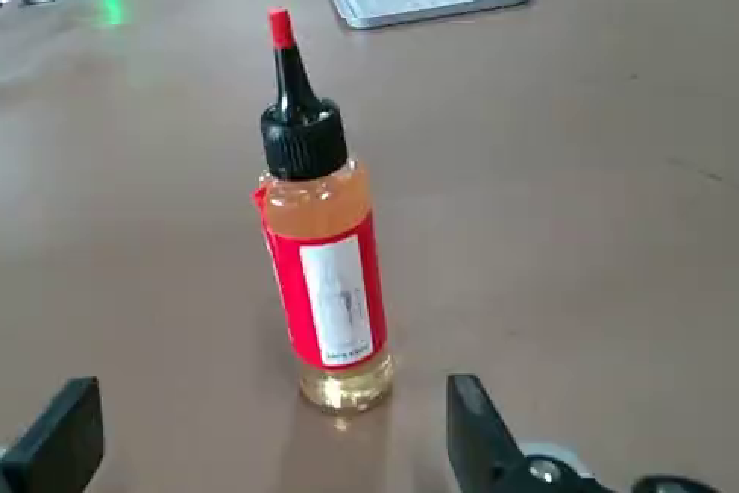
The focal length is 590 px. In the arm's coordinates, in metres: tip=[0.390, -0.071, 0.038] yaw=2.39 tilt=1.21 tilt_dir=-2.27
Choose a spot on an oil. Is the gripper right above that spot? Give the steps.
Oil: pixel (325, 269)
Spot straight below the gripper: (304, 478)
Offset right in the image ~ 0.015 m
Offset up in the image ~ 0.021 m
Image right, in the arm's axes = (cos(yaw), sin(yaw)) = (cos(2.39), sin(2.39)) = (-0.731, 0.683)
Image up, in the arm's axes = (-sin(yaw), cos(yaw)) = (-0.683, -0.731)
Move = offset right * image right + offset up * image up = 0.015 * (-0.731, 0.683) + 0.021 * (-0.683, -0.731) = (-0.025, -0.005) m
Goal = tip + move = (0.390, -0.071) + (-0.025, -0.005) = (0.365, -0.076) m
Length of the move = sqrt((-0.025)**2 + (-0.005)**2) = 0.025 m
Lined up (within 0.02 m)? 0.025 >= 0.02, so no
